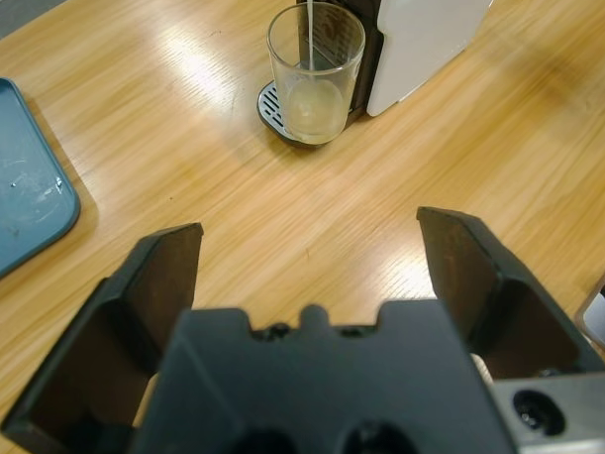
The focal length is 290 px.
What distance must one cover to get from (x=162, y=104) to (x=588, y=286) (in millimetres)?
471

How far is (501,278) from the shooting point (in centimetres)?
7.3

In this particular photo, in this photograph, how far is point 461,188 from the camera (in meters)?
0.299

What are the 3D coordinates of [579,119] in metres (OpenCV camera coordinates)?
(0.317, -0.123, 0.331)

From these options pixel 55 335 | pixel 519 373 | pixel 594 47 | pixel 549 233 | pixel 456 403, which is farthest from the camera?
pixel 594 47

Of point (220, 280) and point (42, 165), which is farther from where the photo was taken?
point (42, 165)

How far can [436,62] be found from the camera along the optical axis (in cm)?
33.3

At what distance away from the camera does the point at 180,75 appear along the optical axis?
355mm

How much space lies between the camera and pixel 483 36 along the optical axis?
37.7cm

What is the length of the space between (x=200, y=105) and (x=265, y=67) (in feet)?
0.293

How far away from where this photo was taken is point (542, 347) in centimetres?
6.5

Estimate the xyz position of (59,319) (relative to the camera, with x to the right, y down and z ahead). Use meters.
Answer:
(-0.214, 0.082, 0.256)

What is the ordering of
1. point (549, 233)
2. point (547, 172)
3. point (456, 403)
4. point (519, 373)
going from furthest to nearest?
1. point (547, 172)
2. point (549, 233)
3. point (519, 373)
4. point (456, 403)

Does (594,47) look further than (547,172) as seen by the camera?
Yes

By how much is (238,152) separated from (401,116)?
0.184 meters

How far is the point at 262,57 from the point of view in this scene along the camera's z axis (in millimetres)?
365

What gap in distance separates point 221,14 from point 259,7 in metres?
0.050

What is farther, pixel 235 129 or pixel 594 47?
pixel 594 47

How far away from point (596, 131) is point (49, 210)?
589mm

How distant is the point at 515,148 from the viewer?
12.48 inches

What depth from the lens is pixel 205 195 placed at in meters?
0.300

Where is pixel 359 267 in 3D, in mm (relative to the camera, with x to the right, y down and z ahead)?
(54, 37, 271)

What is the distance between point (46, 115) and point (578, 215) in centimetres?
57.8
